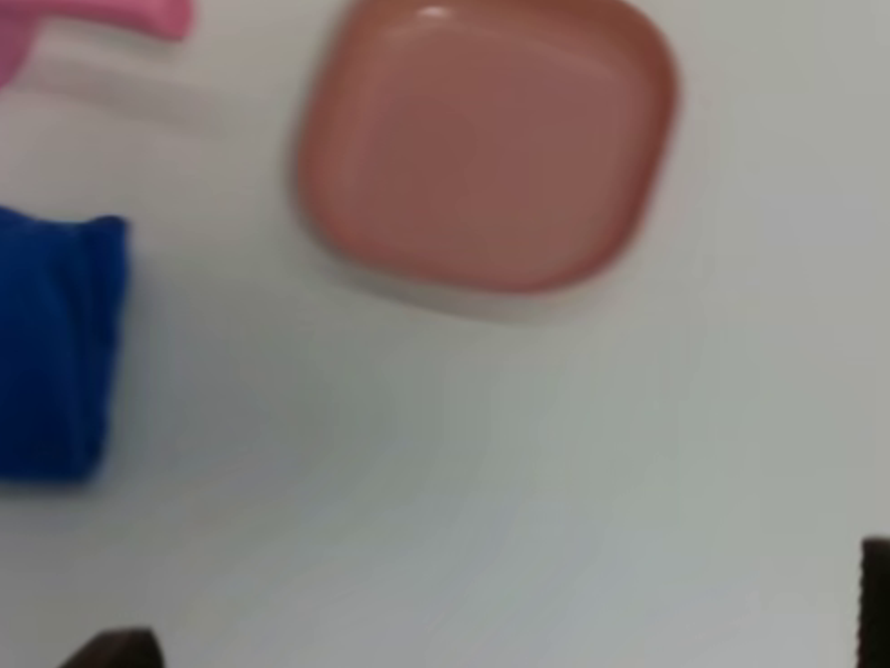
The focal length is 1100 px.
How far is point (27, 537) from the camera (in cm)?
37.0
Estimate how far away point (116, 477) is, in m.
0.379
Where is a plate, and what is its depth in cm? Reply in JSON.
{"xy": [488, 141], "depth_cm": 43.8}
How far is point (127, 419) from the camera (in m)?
0.386
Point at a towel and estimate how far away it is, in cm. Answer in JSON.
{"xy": [29, 340], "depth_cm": 38.1}
